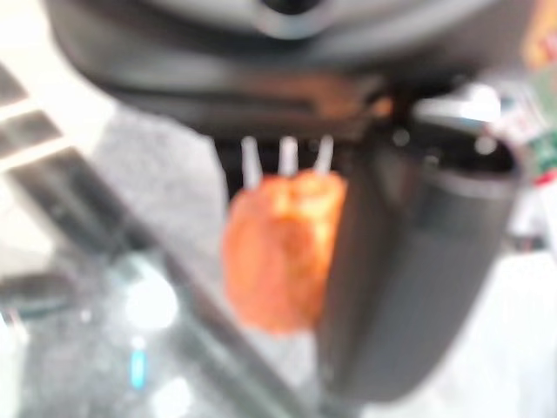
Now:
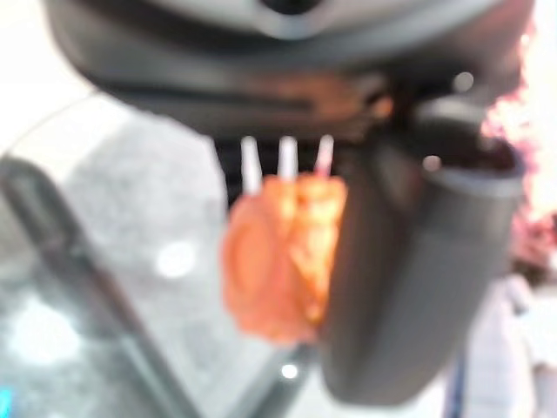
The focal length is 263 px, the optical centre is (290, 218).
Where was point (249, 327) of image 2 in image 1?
moved
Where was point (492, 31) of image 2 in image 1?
on the gripper
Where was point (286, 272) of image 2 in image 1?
moved
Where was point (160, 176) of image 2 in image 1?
hidden
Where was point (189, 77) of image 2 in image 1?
on the gripper
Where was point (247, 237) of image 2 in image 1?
moved
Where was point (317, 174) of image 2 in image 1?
moved
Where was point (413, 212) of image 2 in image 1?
on the gripper
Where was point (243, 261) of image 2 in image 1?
moved
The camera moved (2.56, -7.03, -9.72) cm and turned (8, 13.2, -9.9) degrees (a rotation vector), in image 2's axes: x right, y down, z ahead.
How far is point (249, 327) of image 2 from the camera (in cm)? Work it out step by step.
In image 1: it moved, so can't triangulate
Depth by eye ≈ 12.4 cm
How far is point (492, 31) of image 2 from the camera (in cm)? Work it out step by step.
In image 1: it moves with the camera, so can't triangulate
Depth by eye ≈ 4.0 cm
